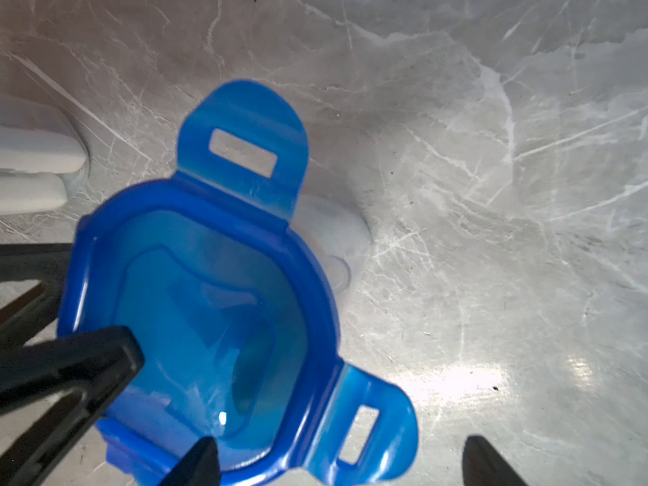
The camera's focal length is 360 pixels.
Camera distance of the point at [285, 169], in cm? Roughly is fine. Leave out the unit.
9
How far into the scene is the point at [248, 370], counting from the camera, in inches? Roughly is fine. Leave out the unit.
4
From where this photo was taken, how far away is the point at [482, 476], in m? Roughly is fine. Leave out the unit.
0.08
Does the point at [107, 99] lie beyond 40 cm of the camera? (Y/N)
N.
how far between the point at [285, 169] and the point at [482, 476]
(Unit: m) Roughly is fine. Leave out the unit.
0.08
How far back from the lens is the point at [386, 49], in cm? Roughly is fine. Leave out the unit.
22
